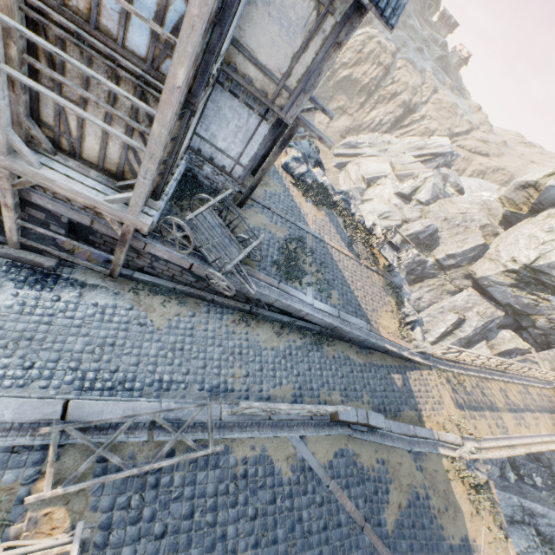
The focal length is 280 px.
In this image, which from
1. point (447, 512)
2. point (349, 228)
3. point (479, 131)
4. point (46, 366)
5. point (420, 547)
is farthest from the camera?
point (479, 131)

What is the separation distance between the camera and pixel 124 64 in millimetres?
5098

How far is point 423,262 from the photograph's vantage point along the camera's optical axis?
1233 inches

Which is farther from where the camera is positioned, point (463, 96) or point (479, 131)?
point (463, 96)

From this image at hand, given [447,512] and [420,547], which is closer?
[420,547]

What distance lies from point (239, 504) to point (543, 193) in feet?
125

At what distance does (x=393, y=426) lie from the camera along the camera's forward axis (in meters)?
9.84

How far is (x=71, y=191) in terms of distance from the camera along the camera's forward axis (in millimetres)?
6551

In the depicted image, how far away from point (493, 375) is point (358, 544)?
14.6 m

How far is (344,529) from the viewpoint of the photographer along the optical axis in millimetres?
7203

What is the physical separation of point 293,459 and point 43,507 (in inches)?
205

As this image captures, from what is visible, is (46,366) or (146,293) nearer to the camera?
(46,366)

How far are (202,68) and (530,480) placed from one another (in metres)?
32.2

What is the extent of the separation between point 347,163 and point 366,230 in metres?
28.7

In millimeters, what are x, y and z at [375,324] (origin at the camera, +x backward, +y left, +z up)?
(-12602, -4470, -2146)

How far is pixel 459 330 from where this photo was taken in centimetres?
2748

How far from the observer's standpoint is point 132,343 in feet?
28.2

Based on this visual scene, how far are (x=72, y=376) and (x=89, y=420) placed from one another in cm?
299

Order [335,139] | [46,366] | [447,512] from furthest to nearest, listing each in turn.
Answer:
[335,139]
[447,512]
[46,366]

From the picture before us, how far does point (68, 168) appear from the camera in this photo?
6762 millimetres

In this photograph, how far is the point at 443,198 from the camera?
3594cm

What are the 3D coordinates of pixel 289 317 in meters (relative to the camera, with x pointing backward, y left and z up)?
(-11.18, -0.47, -1.62)

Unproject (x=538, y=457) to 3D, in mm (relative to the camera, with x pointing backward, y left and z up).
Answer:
(-22234, -20879, -14418)
